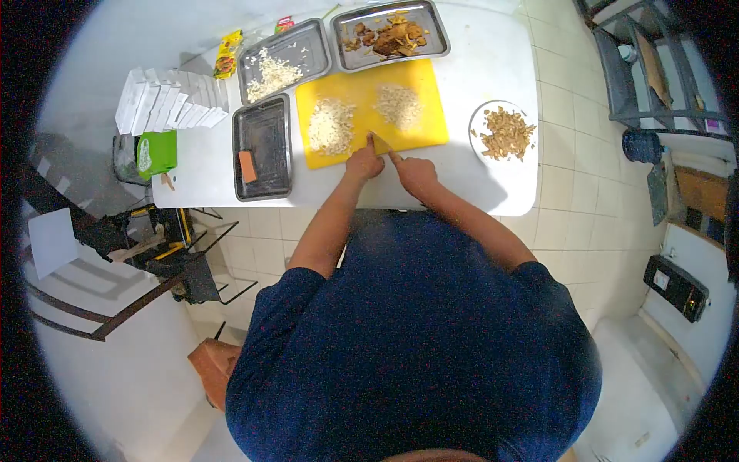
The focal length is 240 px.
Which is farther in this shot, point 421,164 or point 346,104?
point 346,104

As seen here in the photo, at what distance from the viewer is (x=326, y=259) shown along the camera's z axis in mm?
376

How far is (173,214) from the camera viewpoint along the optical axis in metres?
1.420

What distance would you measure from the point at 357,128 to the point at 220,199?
58.8 centimetres

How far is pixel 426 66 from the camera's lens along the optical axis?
0.599 metres

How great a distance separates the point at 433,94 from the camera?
2.049ft

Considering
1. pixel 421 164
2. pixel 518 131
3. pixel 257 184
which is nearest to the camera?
pixel 421 164

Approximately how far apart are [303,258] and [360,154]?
31.7 centimetres

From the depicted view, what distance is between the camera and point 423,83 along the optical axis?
2.015ft

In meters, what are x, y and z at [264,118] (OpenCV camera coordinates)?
(-0.404, -0.381, 0.666)

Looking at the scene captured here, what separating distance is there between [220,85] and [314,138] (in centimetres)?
51.0

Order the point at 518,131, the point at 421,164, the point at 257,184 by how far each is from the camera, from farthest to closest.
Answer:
the point at 257,184 > the point at 518,131 > the point at 421,164

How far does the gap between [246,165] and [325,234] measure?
0.541m

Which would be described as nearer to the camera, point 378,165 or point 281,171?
point 378,165

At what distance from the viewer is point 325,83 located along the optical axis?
61.9cm

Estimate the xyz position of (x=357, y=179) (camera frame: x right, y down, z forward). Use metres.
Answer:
(-0.058, -0.113, 0.515)

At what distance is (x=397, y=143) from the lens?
66.5 cm

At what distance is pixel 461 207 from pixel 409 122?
0.326m

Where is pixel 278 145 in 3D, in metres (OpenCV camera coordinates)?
(-0.345, -0.280, 0.695)

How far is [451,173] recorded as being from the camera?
695 mm

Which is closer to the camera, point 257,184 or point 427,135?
point 427,135

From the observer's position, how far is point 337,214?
44.7 centimetres

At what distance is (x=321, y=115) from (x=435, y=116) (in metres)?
0.340
